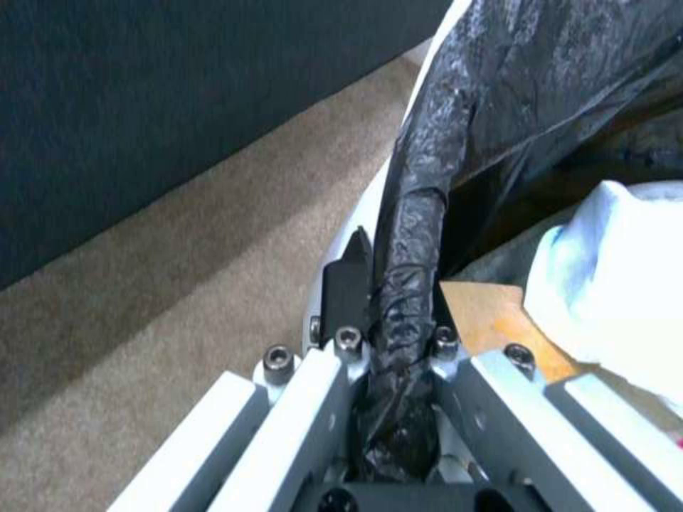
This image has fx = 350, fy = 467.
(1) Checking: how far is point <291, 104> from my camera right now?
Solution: ~32.1 centimeters
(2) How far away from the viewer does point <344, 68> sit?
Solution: ~35.0 centimeters
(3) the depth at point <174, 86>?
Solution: ~22.0 centimeters
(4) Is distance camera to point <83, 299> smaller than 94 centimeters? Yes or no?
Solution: yes
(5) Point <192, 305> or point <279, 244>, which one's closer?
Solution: point <192, 305>
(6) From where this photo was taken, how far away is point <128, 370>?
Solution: ~38.6 centimeters
